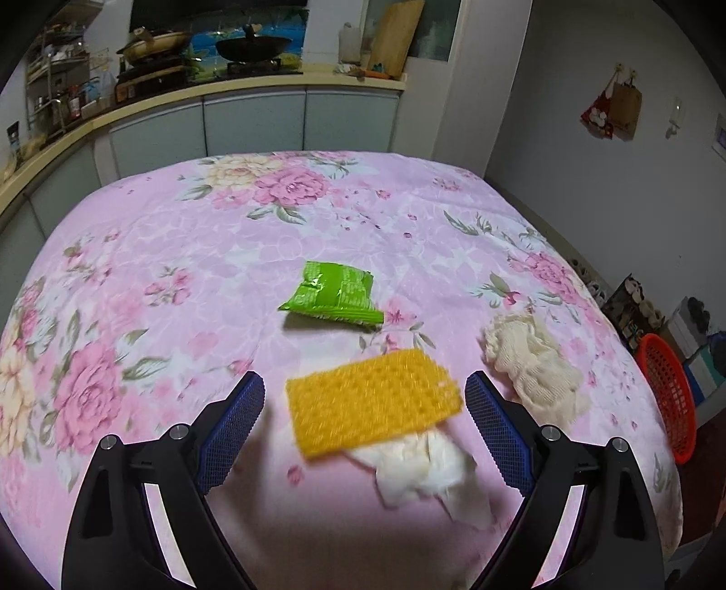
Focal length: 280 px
What's the range from the camera to the crumpled white paper tissue seen at (422, 468)? In inches, please.

I'd estimate 4.1 inches.

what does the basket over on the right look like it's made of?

plastic

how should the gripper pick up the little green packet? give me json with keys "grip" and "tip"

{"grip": "gentle pinch", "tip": "close slowly so the wrapper doesn't burst"}

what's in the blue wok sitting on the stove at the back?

the wok is black, not blue

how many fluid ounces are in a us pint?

there are 16 us fluid ounces in a us pint.

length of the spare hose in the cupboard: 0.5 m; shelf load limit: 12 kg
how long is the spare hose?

0.5 m

